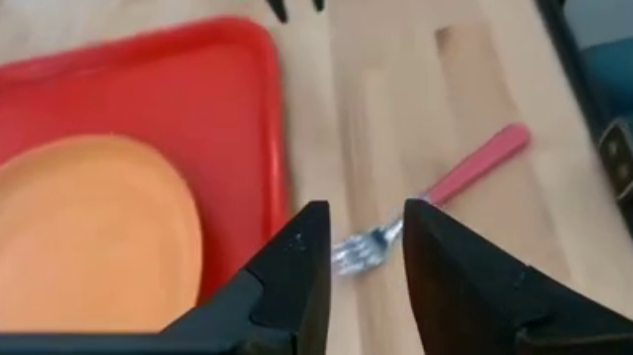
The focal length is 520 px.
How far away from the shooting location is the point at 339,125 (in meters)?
0.43

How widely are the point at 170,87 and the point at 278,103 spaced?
0.12 m

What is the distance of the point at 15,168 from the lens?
0.44 meters

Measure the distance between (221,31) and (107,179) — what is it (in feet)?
0.57

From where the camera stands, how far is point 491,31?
0.44 m

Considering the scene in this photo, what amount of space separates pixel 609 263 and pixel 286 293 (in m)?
0.33

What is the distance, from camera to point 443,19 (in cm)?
46.0

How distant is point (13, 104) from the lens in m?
0.52

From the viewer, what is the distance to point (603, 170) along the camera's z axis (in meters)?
0.36

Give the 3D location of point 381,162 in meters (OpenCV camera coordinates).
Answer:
(0.050, -0.012, 0.405)

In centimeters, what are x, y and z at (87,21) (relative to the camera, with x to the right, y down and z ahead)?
(-25.6, -17.4, 56.6)

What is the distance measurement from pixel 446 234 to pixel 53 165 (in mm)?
431

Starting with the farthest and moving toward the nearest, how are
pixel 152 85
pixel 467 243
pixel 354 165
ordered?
pixel 152 85, pixel 354 165, pixel 467 243

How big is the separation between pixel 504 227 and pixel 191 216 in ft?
0.73

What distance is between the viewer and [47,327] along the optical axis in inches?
15.58

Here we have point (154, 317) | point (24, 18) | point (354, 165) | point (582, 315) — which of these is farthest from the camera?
point (24, 18)

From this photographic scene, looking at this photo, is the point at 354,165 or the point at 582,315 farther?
the point at 354,165

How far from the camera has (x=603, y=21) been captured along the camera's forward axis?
133.9cm

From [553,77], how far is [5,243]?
0.47 meters

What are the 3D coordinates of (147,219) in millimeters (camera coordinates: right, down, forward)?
(-134, 33, 416)

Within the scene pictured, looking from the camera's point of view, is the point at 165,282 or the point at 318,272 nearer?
the point at 318,272

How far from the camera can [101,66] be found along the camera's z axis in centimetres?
51.8

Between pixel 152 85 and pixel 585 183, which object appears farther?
pixel 152 85
